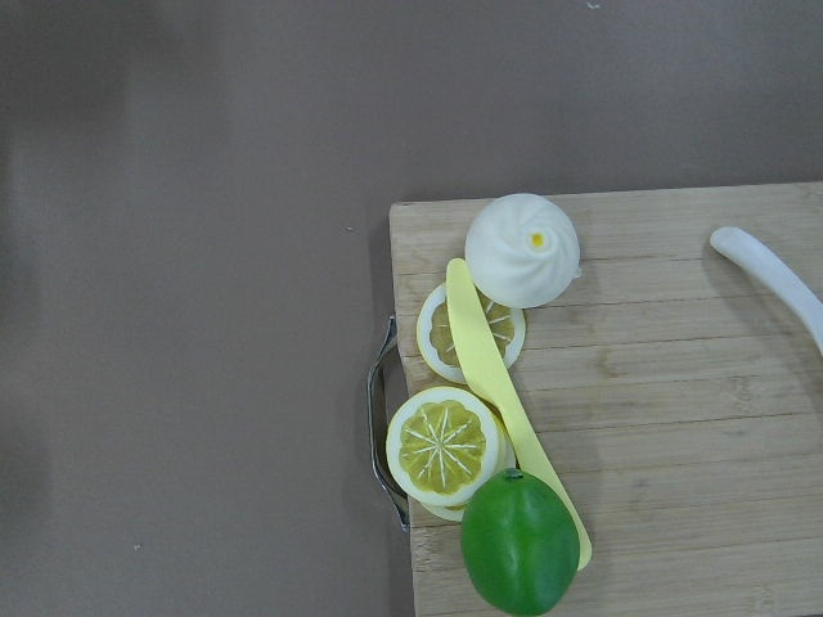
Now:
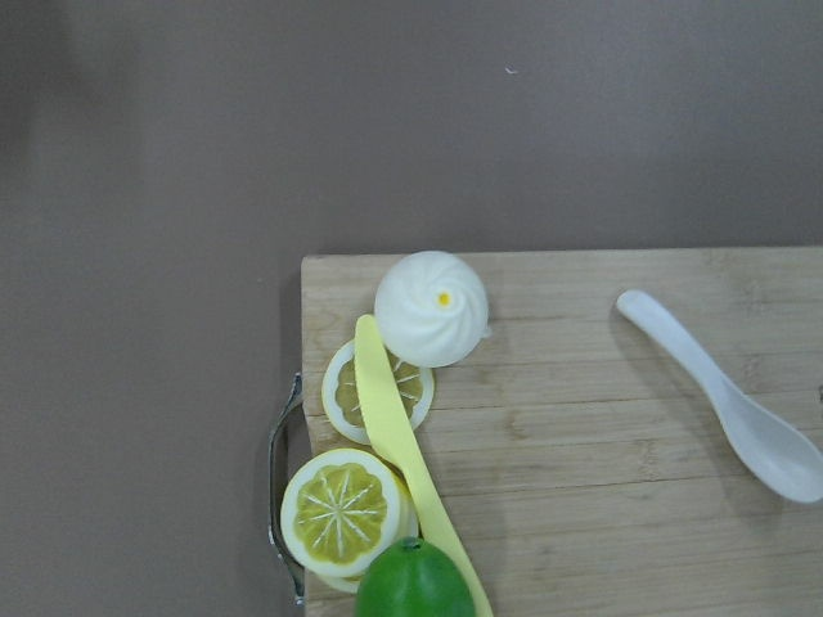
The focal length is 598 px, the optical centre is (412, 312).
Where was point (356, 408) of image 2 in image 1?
[451, 348]
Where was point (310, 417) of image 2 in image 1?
[406, 358]
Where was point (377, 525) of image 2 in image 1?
[477, 458]
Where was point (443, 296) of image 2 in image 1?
[536, 237]
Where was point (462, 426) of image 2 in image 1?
[554, 365]
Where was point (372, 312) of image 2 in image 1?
[462, 256]
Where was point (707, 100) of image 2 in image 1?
[803, 25]
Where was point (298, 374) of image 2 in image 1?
[392, 318]
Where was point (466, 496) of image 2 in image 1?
[560, 432]
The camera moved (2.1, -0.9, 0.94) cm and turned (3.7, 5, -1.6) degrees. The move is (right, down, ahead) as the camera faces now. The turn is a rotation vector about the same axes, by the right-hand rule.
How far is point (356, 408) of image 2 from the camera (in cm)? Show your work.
Same point in image 1: (451, 348)
Lens distortion: small
Corrected for the turn = (451, 348) rotated by (-3.7, -5, 1.6) degrees = (397, 387)
Disparity in x = 397 − 356 = 41 px
Pixels from centre = 397 − 412 = -15 px
Depth = (focal length × move right − pixels from centre × move ahead) / disparity = (598 × 2.1 − (-15) × 0.94) / 41 = (1255.8 − (-14.1)) / 41 = 1269.9 / 41 = 31.0 cm
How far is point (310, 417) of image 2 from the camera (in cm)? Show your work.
Same point in image 1: (406, 358)
Lens distortion: small
Corrected for the turn = (406, 358) rotated by (-3.7, -5, 1.6) degrees = (352, 397)
Disparity in x = 352 − 310 = 42 px
Pixels from centre = 352 − 412 = -60 px
Depth = (focal length × move right − pixels from centre × move ahead) / disparity = (598 × 2.1 − (-60) × 0.94) / 42 = (1255.8 − (-56.4)) / 42 = 1312.2 / 42 = 31.2 cm
